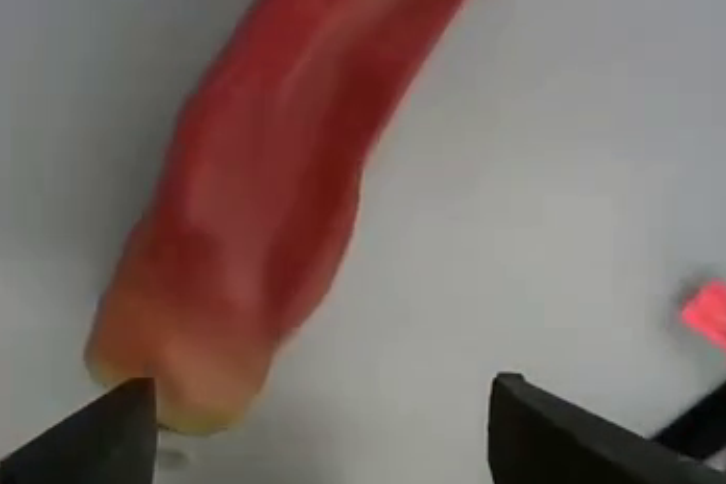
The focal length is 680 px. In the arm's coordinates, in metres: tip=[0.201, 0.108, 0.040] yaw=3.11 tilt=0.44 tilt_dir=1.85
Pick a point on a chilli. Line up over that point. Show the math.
Chilli: pixel (259, 176)
Spot straight below the gripper: (305, 270)
Gap right in the picture ≈ -0.008 m
Gap up in the picture ≈ 0.020 m
Picture right, in the arm's axes = (cos(yaw), sin(yaw)) = (cos(3.11), sin(3.11)) = (-1.000, 0.032)
Picture up, in the arm's axes = (-sin(yaw), cos(yaw)) = (-0.032, -1.000)
Move = gap right × picture right + gap up × picture up = -0.008 × (-1.000, 0.032) + 0.020 × (-0.032, -1.000) = (0.007, -0.020) m
Target = tip + move = (0.201, 0.108) + (0.007, -0.020) = (0.208, 0.088) m
Distance to move = √(0.007² + (-0.020)²) = 0.021 m
Lined up already (within 0.02 m)? 0.021 ≥ 0.02, so no
